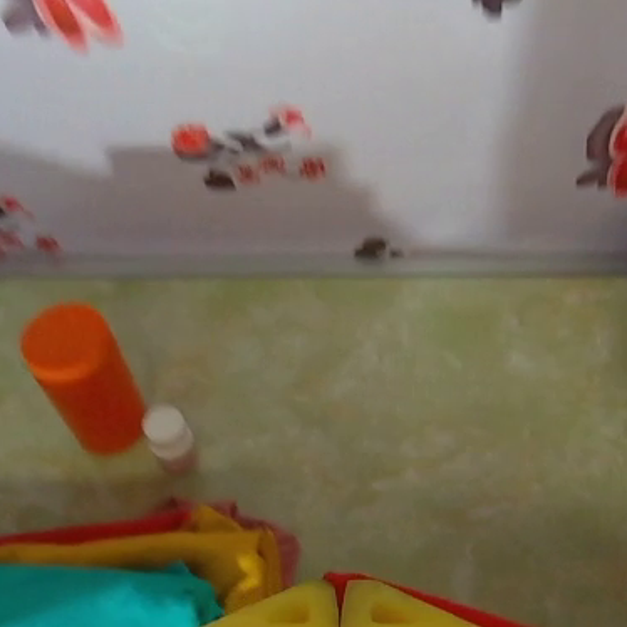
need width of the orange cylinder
Approximately 0.047 m.

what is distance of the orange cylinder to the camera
Approximately 0.376 m.

